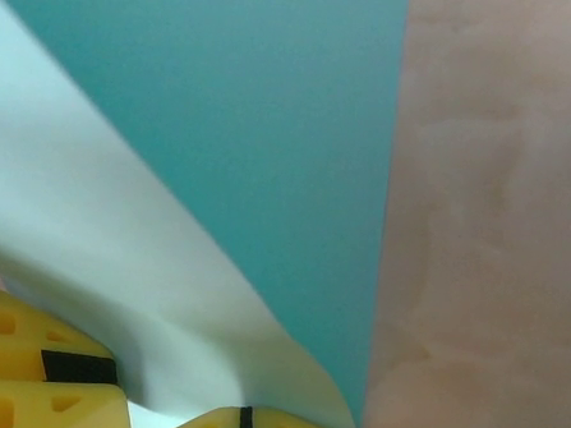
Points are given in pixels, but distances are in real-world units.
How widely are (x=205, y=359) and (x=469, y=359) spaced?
48mm

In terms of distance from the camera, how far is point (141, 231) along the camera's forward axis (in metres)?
0.10

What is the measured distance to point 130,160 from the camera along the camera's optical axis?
0.308 ft

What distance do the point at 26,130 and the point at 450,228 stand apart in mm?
94

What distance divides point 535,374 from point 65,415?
75mm

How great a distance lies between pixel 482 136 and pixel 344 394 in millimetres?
44

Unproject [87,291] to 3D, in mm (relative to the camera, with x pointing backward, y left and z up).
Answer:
(-109, 45, -18)

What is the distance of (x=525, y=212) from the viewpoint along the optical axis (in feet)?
0.21

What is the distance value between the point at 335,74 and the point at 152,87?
3.5 cm

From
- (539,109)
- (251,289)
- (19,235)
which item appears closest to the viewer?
(539,109)

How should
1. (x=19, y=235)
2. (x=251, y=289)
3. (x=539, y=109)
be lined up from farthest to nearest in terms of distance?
(x=19, y=235) → (x=251, y=289) → (x=539, y=109)

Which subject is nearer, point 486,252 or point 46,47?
point 486,252

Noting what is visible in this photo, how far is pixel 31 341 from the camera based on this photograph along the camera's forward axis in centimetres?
10.1

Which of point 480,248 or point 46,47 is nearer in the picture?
point 480,248

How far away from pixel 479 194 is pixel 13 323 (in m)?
0.10

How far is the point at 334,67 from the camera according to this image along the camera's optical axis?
0.232 ft

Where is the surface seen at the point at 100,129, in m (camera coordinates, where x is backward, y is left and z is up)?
(-0.097, 0.036, 0.017)

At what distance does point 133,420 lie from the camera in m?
0.11

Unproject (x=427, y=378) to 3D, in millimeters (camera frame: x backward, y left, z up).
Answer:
(-73, -21, -24)

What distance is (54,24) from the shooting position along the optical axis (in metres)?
0.10

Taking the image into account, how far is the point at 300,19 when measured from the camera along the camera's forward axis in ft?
0.24

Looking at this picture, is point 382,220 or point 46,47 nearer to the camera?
point 382,220

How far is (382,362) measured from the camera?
7.6 centimetres
